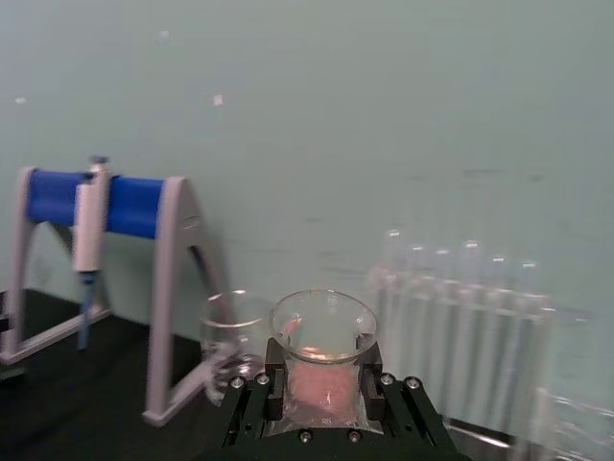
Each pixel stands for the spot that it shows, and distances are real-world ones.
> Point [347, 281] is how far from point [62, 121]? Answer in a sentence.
The distance separating point [62, 121] and point [347, 281] is roughly 20.9 inches.
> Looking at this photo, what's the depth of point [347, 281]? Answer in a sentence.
The image puts point [347, 281] at a depth of 18.0 inches.
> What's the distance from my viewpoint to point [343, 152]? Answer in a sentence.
From the lens, point [343, 152] is about 16.4 inches away.
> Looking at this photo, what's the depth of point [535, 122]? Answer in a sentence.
As far as I can tell, point [535, 122] is 13.0 inches from the camera.
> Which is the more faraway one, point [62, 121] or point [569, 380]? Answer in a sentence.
When point [62, 121] and point [569, 380] are compared by camera distance, the farther is point [62, 121].
